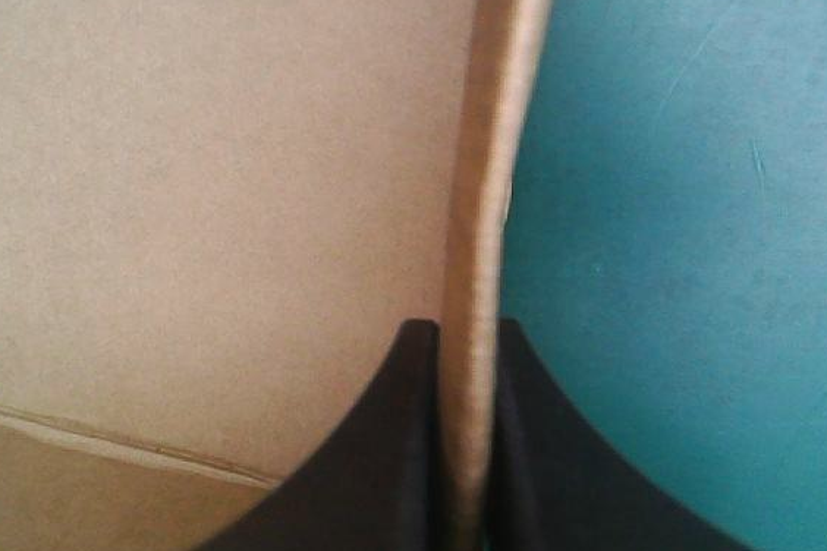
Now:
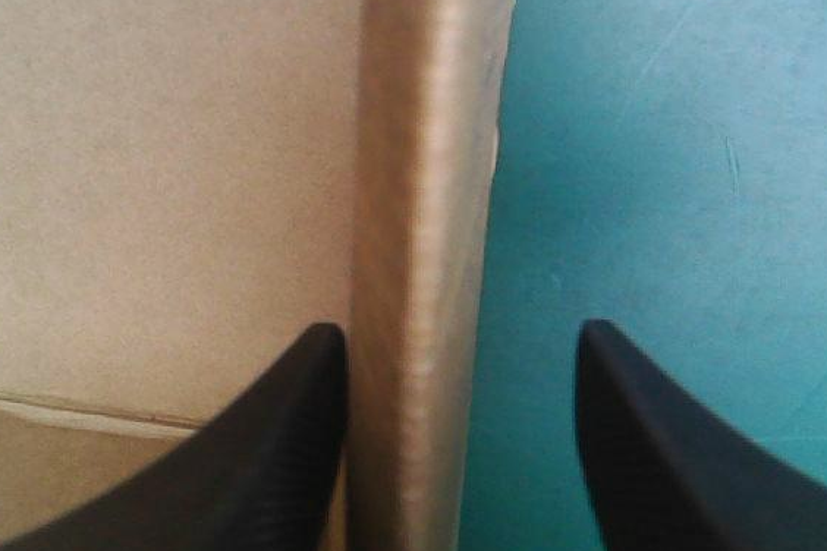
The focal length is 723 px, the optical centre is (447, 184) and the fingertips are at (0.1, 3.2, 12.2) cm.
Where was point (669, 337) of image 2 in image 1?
[702, 324]
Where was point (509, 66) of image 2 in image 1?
[554, 79]
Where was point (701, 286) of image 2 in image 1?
[731, 276]
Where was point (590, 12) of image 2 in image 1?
[625, 31]
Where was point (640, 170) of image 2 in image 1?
[673, 170]
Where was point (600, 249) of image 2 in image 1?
[637, 241]
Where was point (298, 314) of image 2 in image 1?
[376, 318]
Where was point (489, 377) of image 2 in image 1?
[536, 355]
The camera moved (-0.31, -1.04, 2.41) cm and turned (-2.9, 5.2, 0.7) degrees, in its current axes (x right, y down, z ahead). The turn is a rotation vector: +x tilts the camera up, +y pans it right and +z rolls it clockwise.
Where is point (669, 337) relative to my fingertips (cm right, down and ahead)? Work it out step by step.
Same point in image 1: (702, 324)
Lens distortion: small
With the camera's turn undone = (702, 324) rotated by (2.9, -5.2, -0.7) degrees = (630, 280)
Shift in y = 280 - 337 = -57 px
Pixels from centre = 280 - 184 = 96 px
Depth = (focal length · move down - pixels from centre · move ahead) / shift = (723 · (-1.04) - 96 · 2.41) / (-57) = (-751.92 - 231.36) / (-57) = -983.28 / (-57) = 17.3 cm
Right of the camera = (x - centre x) · depth / focal length = (669 - 447) · 17.3 / 723 = 5.3 cm
Down from the camera = (y - centre y) · depth / focal length = (337 - 184) · 17.3 / 723 = 3.7 cm
Offset = (right, down, depth) - fingertips = (5.3, 3.7, 17.3) - (0.1, 3.2, 12.2) = (5.2, 0.5, 5.1) cm
Would closing now pinch that exact spot? no
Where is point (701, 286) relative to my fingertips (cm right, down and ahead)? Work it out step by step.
Same point in image 1: (731, 276)
Lens distortion: small
With the camera's turn undone = (731, 276) rotated by (2.9, -5.2, -0.7) degrees = (657, 234)
Shift in y = 234 - 286 = -52 px
Pixels from centre = 234 - 184 = 50 px
Depth = (focal length · move down - pixels from centre · move ahead) / shift = (723 · (-1.04) - 50 · 2.41) / (-52) = (-751.92 - 120.5) / (-52) = -872.42 / (-52) = 16.8 cm
Right of the camera = (x - centre x) · depth / focal length = (701 - 447) · 16.8 / 723 = 5.9 cm
Down from the camera = (y - centre y) · depth / focal length = (286 - 184) · 16.8 / 723 = 2.4 cm
Offset = (right, down, depth) - fingertips = (5.9, 2.4, 16.8) - (0.1, 3.2, 12.2) = (5.8, -0.8, 4.6) cm
Would closing now pinch that exact spot? no
